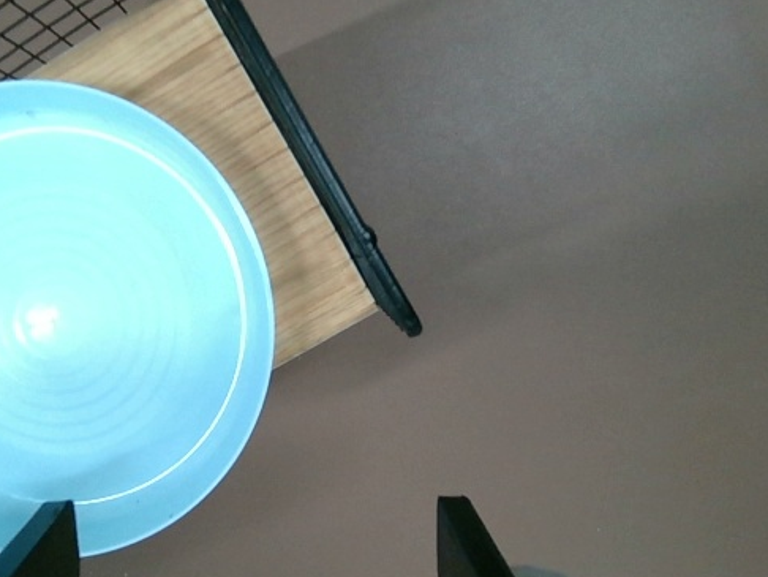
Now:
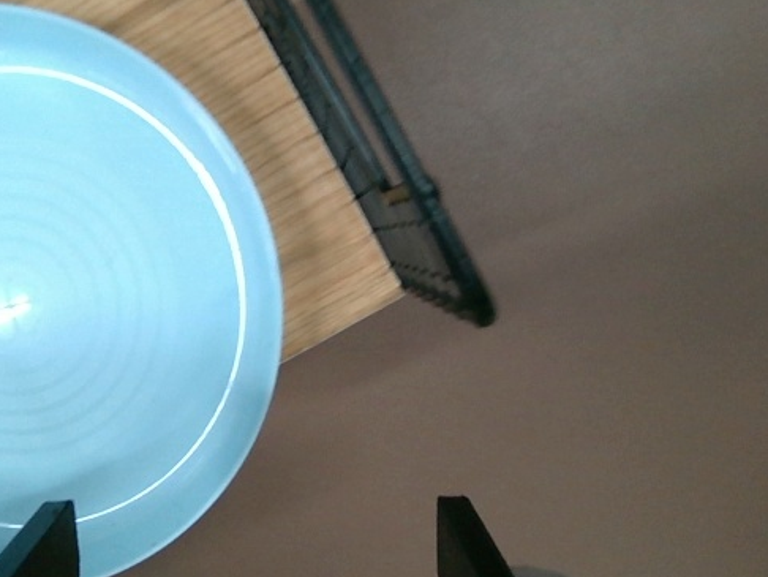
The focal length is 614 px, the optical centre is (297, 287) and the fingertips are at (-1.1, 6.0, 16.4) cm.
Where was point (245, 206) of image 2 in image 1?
[243, 237]
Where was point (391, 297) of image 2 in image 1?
[366, 312]
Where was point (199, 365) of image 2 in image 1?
[207, 369]
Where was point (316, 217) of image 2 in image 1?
[304, 245]
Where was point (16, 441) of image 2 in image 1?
[58, 433]
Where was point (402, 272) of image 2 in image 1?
[375, 291]
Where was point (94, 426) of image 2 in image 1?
[121, 419]
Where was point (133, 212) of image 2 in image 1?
[153, 243]
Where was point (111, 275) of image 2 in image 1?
[134, 294]
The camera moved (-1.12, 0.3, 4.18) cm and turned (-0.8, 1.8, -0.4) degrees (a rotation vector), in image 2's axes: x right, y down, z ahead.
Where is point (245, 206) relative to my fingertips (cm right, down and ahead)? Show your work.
Same point in image 1: (243, 237)
Lens distortion: small
Corrected for the turn = (243, 237) rotated by (0.8, -1.8, 0.4) degrees = (224, 228)
Shift in y = 228 - 206 = 22 px
Pixels from centre = 228 - 287 = -59 px
Depth = (focal length · move down - pixels from centre · move ahead) / shift = (614 · 0.3 - (-59) · 4.18) / 22 = (184.2 - (-246.62)) / 22 = 430.82 / 22 = 19.6 cm
Right of the camera = (x - centre x) · depth / focal length = (245 - 297) · 19.6 / 614 = -1.7 cm
Down from the camera = (y - centre y) · depth / focal length = (206 - 287) · 19.6 / 614 = -2.6 cm
Offset = (right, down, depth) - fingertips = (-1.7, -2.6, 19.6) - (-1.1, 6.0, 16.4) = (-0.6, -8.6, 3.2) cm
Between the fingers? no
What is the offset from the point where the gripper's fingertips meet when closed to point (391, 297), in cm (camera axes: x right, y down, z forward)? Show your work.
Same point in image 1: (366, 312)
Lens distortion: small
Corrected for the turn = (366, 312) rotated by (0.8, -1.8, 0.4) degrees = (346, 304)
Shift in x = 346 - 391 = -45 px
Pixels from centre = 346 - 297 = 49 px
Depth = (focal length · move right - pixels from centre · move ahead) / shift = (614 · (-1.12) - 49 · 4.18) / (-45) = (-687.68 - 204.82) / (-45) = -892.5 / (-45) = 19.8 cm
Right of the camera = (x - centre x) · depth / focal length = (391 - 297) · 19.8 / 614 = 3.0 cm
Down from the camera = (y - centre y) · depth / focal length = (297 - 287) · 19.8 / 614 = 0.3 cm
Offset = (right, down, depth) - fingertips = (3.0, 0.3, 19.8) - (-1.1, 6.0, 16.4) = (4.1, -5.7, 3.4) cm
Between the fingers? no
